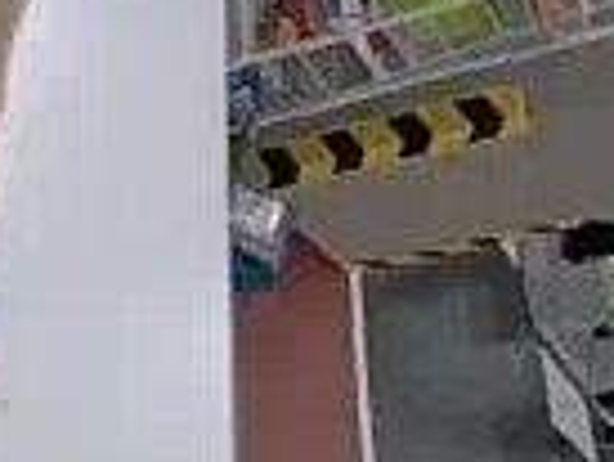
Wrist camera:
### What distance separates pixel (566, 60) from the camera?
a. 10.64 m
b. 3.93 m
c. 2.39 m
d. 6.47 m
c

### the depth at pixel (329, 298)?
a. 3.34 m
b. 2.35 m
a

### In this picture, how far from the camera is pixel (374, 222)?
a. 6.33 m
b. 0.66 m
c. 2.98 m
d. 1.40 m
c

